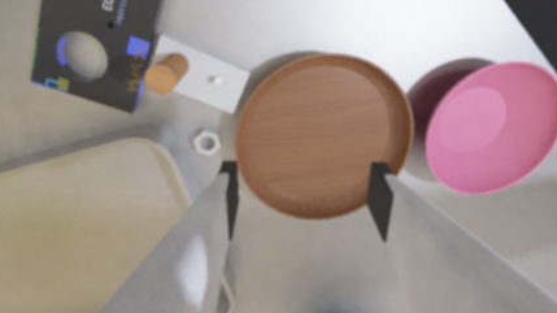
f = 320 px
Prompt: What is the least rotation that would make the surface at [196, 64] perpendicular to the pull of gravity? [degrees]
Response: about 1 degree

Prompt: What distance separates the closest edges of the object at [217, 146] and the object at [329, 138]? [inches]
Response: about 0.6 inches

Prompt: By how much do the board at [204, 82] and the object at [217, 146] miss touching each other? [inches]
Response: about 0.9 inches

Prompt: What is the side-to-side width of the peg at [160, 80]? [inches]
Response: about 0.7 inches

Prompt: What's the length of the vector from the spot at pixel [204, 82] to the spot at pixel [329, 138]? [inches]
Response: about 4.4 inches

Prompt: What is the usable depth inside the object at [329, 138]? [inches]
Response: about 0.7 inches

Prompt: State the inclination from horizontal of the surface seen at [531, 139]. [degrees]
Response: about 49 degrees

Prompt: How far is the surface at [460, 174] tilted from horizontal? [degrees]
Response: about 47 degrees

